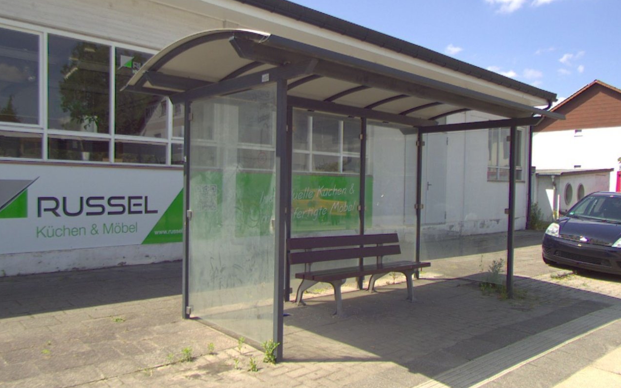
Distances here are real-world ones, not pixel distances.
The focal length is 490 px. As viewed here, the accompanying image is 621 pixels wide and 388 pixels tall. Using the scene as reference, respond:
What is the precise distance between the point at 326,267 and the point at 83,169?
4.13 m

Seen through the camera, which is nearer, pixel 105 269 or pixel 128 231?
pixel 105 269

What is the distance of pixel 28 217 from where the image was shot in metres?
6.64

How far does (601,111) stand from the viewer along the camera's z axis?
3865cm

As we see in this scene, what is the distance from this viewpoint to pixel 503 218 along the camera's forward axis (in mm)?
17069

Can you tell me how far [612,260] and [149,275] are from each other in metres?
7.61

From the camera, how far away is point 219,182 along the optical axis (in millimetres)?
8958

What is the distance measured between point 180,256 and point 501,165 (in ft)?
41.5

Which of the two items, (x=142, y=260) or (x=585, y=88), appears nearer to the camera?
(x=142, y=260)

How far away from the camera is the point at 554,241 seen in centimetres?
932

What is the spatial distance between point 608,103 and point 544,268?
3522 centimetres

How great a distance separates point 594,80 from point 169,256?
130ft

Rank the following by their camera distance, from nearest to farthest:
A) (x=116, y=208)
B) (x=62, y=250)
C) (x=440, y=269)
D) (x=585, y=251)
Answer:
(x=62, y=250) → (x=116, y=208) → (x=440, y=269) → (x=585, y=251)

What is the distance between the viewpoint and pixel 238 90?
4252mm

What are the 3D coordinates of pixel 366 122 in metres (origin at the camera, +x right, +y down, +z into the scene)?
(0.73, -0.92, 6.61)

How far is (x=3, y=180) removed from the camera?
20.9ft

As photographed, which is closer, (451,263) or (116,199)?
(116,199)

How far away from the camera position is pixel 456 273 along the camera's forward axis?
8074 millimetres

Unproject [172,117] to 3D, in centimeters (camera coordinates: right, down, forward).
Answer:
(-240, -128, 829)

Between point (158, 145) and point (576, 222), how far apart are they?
763cm

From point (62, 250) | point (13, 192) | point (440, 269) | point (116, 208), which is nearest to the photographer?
point (13, 192)

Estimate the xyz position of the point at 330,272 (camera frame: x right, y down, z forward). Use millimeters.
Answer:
(286, 1155, 7461)

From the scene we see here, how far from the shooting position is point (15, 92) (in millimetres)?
13095
